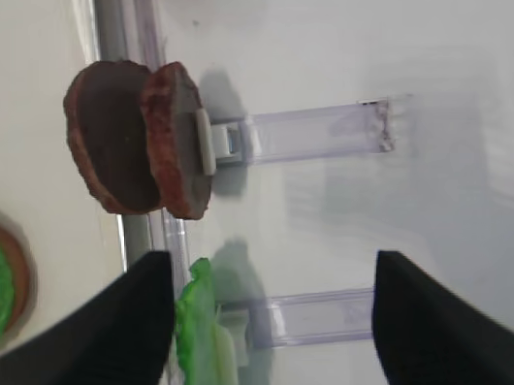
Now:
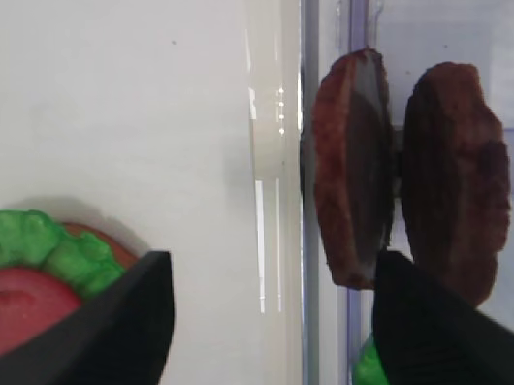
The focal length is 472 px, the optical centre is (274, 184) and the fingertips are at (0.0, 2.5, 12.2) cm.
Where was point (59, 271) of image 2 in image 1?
out of view
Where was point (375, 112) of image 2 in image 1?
[132, 95]
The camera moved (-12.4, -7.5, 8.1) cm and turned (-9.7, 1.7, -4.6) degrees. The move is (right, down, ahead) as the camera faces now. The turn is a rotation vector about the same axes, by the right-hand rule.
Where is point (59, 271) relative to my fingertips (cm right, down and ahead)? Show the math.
Match in image 1: out of view, so can't triangulate
Estimated depth: about 23.2 cm
Right of the camera: about -10.4 cm
Down from the camera: about 4.2 cm
From the fingertips = (right, down, depth) - fingertips = (-10.4, 4.2, 23.2) - (0.0, 2.5, 12.2) = (-10.4, 1.7, 11.0) cm
Between the fingers? no
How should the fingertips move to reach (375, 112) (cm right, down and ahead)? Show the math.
Match in image 1: (132, 95)
Lens distortion: small
Without the rotation = (132, 95) rotated by (9.7, -1.7, 4.6) degrees = (120, -5)
Disparity in x = 120 - 375 = -255 px
Pixels from centre = 120 - 274 = -154 px
Depth = (focal length * move right - pixels from centre * move ahead) / disparity = (472 * (-12.4) - (-154) * 8.1) / (-255) = (-5852.8 - (-1247.4)) / (-255) = -4605.4 / (-255) = 18.1 cm
Right of the camera = (x - centre x) * depth / focal length = (375 - 274) * 18.1 / 472 = 3.9 cm
Down from the camera = (y - centre y) * depth / focal length = (112 - 184) * 18.1 / 472 = -2.8 cm
From the fingertips = (right, down, depth) - fingertips = (3.9, -2.8, 18.1) - (0.0, 2.5, 12.2) = (3.9, -5.3, 5.9) cm
Between the fingers? no
